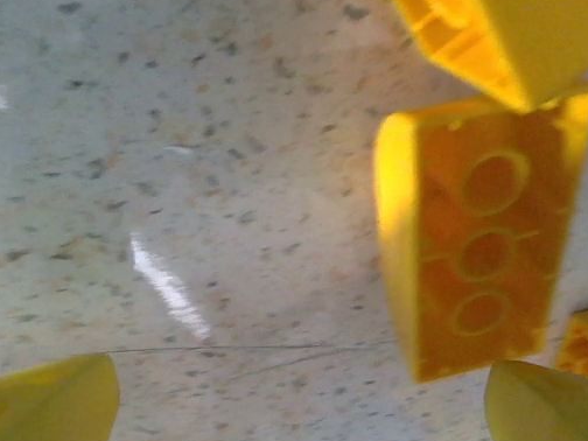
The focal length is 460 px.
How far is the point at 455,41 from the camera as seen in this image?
0.239 ft

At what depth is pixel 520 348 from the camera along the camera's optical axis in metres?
0.105

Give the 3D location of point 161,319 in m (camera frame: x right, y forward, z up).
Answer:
(-0.032, 0.109, -0.024)

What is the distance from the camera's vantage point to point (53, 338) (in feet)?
0.350

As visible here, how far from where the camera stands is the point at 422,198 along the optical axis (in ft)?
0.253

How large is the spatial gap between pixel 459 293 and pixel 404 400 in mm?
68

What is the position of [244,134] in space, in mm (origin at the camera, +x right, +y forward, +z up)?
(-10, 88, 17)

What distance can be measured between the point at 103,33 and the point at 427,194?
6.0 cm

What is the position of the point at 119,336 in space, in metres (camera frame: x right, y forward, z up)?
(-0.042, 0.110, -0.028)

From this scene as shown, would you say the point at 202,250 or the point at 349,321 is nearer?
the point at 202,250

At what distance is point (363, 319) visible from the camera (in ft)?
0.399

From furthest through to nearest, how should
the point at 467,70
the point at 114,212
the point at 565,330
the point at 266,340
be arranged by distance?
the point at 565,330 > the point at 266,340 > the point at 114,212 > the point at 467,70

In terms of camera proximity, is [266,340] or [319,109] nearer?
[319,109]

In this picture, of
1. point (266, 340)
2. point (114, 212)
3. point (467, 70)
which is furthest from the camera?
point (266, 340)

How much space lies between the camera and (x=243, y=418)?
135 mm

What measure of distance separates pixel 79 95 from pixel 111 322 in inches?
2.14

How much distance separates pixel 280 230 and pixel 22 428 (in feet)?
0.192

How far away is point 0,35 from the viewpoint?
0.072m

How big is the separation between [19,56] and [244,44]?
3.7cm

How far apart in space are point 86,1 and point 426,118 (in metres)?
0.057

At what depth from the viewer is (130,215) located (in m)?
0.093

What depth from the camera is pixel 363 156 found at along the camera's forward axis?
0.095 m

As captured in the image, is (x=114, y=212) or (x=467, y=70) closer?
(x=467, y=70)
